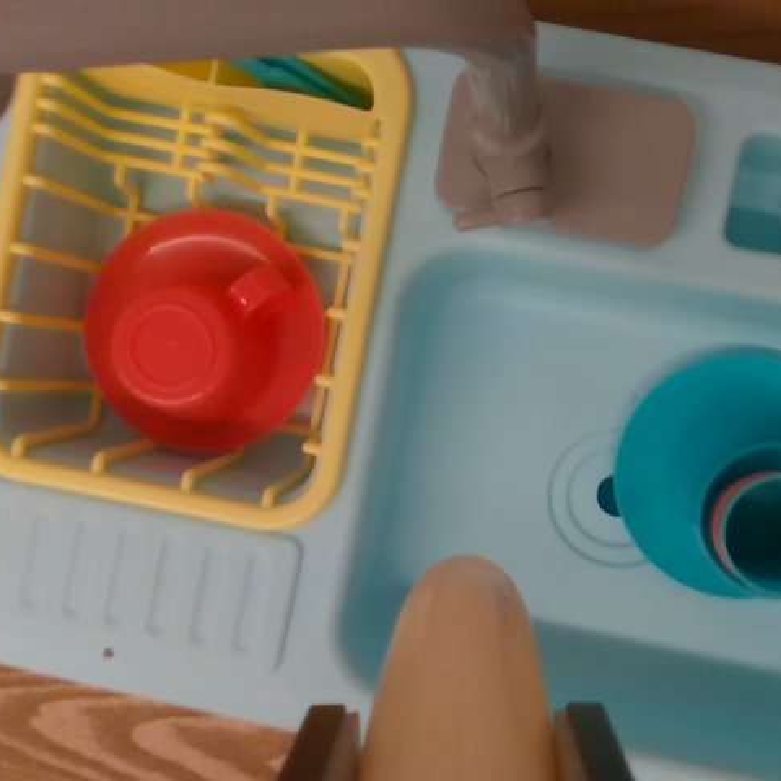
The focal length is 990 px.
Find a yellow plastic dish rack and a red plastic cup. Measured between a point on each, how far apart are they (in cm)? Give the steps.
Yellow plastic dish rack: pixel (114, 147), depth ≈ 40.7 cm
Red plastic cup: pixel (204, 332), depth ≈ 37.5 cm
Difference in the image plane ≈ 8.9 cm
Depth difference = 40.7 - 37.5 = 3.2 cm
Straight-line distance = √(difference in the image plane² + depth difference²) = √(8.9² + 3.2²) = 9.5 cm
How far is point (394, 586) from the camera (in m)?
0.423
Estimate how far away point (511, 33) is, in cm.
22.9
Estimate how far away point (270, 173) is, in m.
0.406
